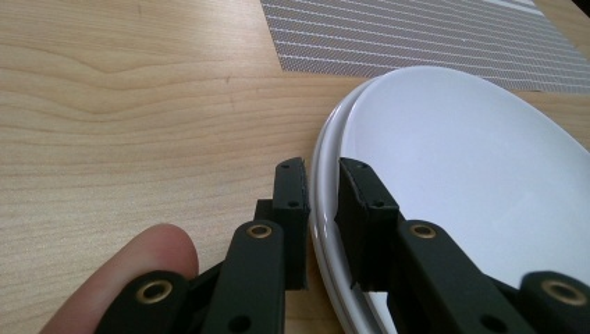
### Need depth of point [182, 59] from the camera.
6.4 in

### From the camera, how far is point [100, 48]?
5.8 in

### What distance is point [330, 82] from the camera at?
7.7 in

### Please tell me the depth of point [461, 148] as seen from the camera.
7.6 in

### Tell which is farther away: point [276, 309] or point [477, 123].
point [477, 123]

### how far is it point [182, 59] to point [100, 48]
1.5 in

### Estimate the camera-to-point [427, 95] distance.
7.3 in

